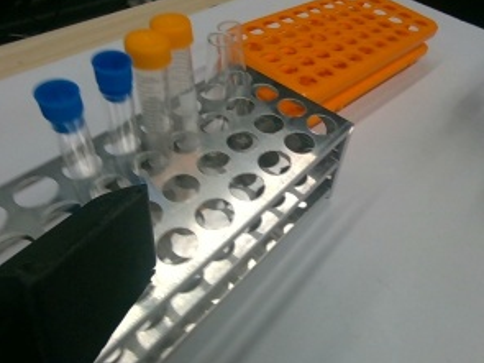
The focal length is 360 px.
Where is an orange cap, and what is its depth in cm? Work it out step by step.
Location: (146, 45)
Endpoints: (125, 50), (169, 50)
Apparent size = 169 - 125 = 44 px
Physical size ~ 2.0 cm
Depth = focal length * physical size / apparent size = 360 * 2.0 / 44 = 16.4 cm
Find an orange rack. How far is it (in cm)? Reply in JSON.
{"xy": [330, 45], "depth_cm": 35.3}
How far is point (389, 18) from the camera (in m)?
0.412
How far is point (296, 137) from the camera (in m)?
0.220
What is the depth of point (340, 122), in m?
0.231
